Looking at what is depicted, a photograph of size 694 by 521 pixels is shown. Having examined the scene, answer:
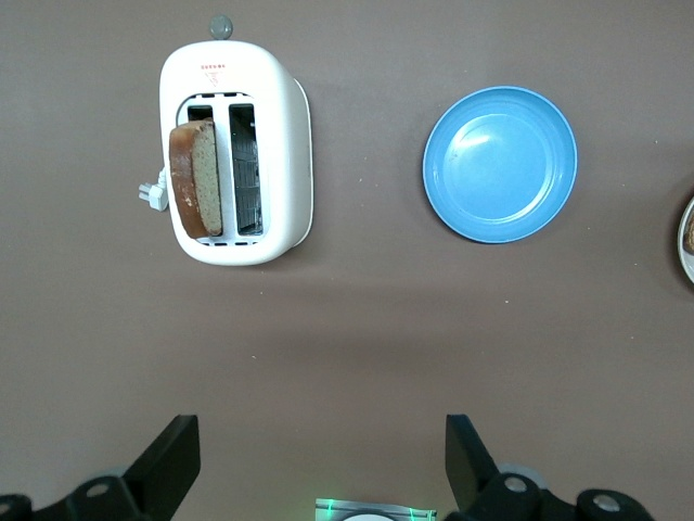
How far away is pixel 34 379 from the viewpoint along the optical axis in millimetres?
649

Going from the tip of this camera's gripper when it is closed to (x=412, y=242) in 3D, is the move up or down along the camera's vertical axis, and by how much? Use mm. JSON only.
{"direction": "up", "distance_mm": 94}

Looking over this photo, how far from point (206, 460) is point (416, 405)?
0.347 m

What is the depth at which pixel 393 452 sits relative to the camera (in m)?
0.651

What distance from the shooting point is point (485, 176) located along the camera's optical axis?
557 millimetres

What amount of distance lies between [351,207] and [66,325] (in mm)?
465

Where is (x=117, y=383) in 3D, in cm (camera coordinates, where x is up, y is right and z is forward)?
(-18.3, -36.1, 64.5)

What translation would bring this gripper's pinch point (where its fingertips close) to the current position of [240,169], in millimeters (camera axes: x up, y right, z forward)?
(166, -109, 291)

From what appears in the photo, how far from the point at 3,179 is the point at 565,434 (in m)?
0.901

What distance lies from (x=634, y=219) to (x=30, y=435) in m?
0.967

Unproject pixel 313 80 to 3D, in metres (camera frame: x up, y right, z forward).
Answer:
(0.241, -0.048, 0.547)

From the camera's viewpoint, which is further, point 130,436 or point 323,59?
point 130,436

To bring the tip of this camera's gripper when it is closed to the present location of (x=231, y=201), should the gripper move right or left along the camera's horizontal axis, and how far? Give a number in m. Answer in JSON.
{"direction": "left", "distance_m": 0.109}

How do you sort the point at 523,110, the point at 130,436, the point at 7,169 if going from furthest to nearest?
the point at 130,436 > the point at 7,169 > the point at 523,110

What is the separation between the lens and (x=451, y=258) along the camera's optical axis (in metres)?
0.587

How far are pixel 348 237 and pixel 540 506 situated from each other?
500 millimetres

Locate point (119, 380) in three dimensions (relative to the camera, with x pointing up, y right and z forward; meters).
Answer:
(-0.178, -0.357, 0.644)

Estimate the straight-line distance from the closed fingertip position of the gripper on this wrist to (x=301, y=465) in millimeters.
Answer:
563

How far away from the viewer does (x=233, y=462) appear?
0.666 metres

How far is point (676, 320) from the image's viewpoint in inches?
23.34

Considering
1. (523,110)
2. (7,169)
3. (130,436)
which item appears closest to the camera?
(523,110)

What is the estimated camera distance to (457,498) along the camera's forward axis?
0.135 metres

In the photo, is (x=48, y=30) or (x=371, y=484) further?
(x=371, y=484)

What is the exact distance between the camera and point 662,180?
0.556 m

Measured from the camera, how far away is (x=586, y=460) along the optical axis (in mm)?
642

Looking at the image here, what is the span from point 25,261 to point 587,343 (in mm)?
828

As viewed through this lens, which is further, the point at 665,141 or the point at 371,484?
the point at 371,484
